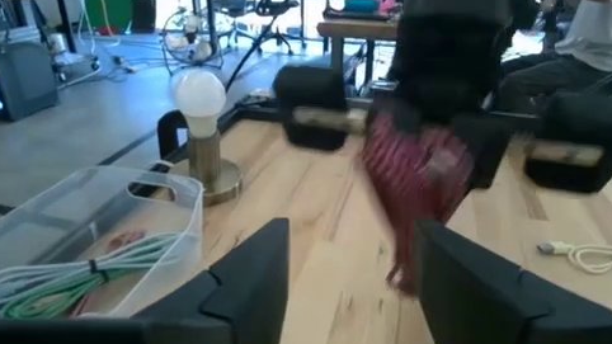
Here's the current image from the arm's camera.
**Question:** In standard image pixel coordinates, would the check x(the white bulb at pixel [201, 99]) > x(the connector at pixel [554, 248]) pass?
**Answer:** no

**Question:** After applying np.flipud to the image, which would appear higher, the white bulb or the connector?
**Answer:** the connector

**Question:** If I tell a helper to swap the connector with the white bulb, in which direction would they carry the white bulb across the image, right or left?
**Answer:** right

